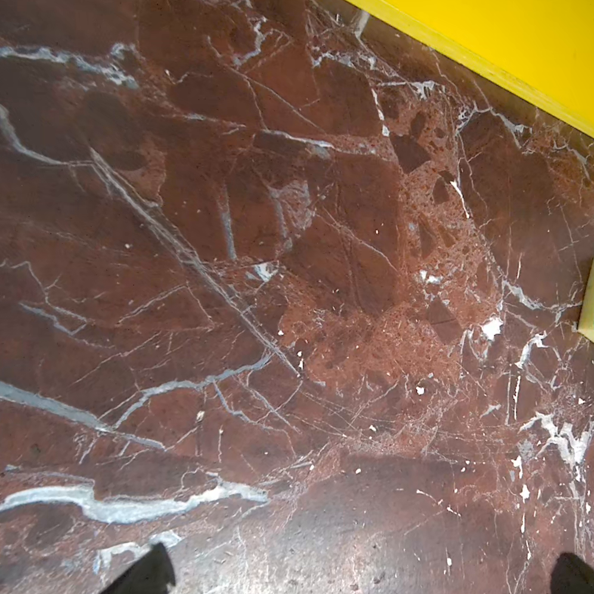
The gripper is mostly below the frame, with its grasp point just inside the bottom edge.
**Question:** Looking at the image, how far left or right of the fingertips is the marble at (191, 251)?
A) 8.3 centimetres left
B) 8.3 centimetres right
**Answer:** A) 8.3 centimetres left

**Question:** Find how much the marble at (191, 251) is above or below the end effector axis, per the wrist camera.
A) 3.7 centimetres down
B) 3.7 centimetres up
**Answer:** B) 3.7 centimetres up

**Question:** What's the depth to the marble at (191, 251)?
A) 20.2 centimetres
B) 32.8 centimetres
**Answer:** A) 20.2 centimetres

